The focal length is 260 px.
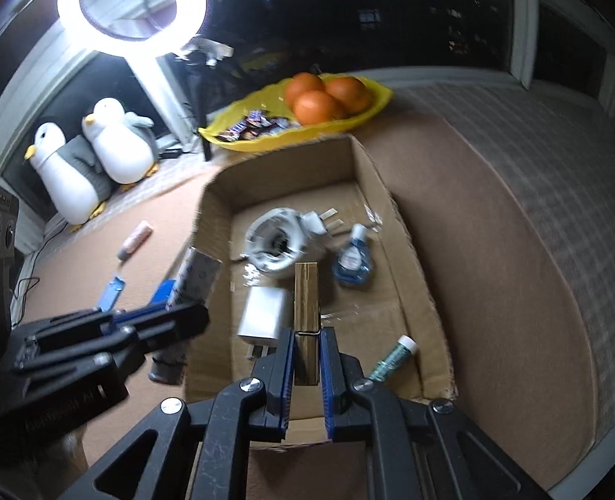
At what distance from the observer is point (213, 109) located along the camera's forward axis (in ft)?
1.602

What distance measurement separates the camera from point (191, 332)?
12.3cm

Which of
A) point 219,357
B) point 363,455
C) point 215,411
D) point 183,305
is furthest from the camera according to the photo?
point 219,357

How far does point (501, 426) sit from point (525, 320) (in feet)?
0.329

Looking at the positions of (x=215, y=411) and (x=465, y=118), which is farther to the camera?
(x=465, y=118)

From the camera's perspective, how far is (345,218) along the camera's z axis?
0.867 ft

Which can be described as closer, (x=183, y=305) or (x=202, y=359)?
(x=183, y=305)

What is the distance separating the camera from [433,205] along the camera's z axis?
259 millimetres

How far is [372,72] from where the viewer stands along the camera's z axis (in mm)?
461

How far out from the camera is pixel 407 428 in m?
0.058

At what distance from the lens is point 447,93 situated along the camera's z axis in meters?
0.407

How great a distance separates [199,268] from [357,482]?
0.640 feet

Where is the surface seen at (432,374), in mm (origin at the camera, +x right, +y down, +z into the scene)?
(84, 82, 143)

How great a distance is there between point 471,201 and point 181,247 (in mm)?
362

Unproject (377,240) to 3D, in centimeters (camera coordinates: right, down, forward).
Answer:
(6.8, -1.0, 24.3)

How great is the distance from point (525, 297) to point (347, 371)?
0.220 metres

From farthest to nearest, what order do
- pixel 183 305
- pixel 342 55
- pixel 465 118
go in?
pixel 342 55 > pixel 465 118 > pixel 183 305

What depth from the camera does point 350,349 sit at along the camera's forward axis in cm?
19.3

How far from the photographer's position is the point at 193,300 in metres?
0.133

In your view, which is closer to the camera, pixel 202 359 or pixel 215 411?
pixel 215 411

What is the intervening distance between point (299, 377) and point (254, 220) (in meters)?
0.216

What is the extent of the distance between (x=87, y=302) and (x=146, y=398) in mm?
225

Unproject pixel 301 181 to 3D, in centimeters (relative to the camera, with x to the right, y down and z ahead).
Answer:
(-0.6, -8.0, 29.4)
